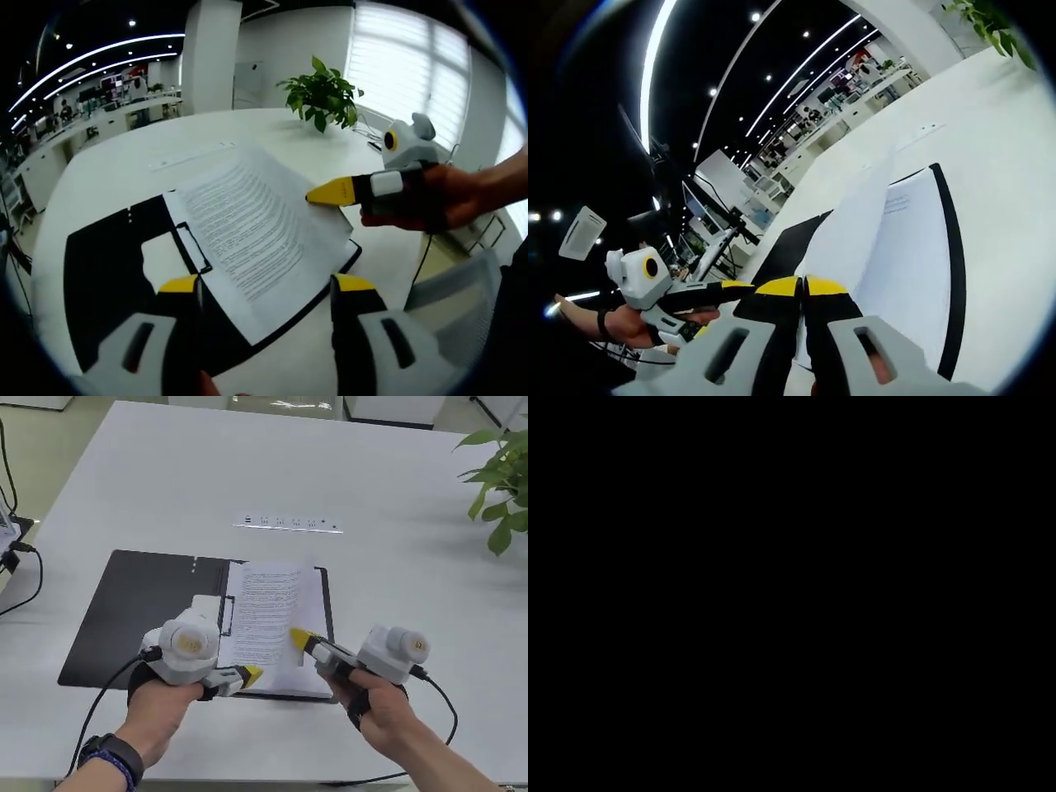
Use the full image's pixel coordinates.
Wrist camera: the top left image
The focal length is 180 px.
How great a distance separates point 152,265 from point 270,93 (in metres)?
3.174

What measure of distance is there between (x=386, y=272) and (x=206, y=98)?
2.988 metres

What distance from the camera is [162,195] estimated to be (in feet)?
1.011

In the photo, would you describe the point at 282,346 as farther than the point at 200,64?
No

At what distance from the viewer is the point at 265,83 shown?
2655 mm

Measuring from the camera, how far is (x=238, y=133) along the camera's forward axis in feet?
2.130

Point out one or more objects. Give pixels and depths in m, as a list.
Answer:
- lifted page [248,214]: 0.278 m

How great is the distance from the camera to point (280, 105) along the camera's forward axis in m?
2.661

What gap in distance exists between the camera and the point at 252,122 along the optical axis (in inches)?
32.54

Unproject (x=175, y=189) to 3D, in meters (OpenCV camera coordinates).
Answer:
(-0.182, -0.017, 0.319)

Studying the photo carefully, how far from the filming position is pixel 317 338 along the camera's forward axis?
0.145 m

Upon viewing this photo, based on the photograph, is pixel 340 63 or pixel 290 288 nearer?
pixel 290 288

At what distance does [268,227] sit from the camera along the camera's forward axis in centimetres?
26.3

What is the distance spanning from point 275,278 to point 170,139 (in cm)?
62.2

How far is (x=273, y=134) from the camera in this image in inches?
26.53

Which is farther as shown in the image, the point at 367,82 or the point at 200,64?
the point at 200,64

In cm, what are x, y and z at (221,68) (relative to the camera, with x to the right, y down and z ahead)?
(-72.3, -209.3, 218.4)

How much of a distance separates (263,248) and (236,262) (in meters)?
0.043
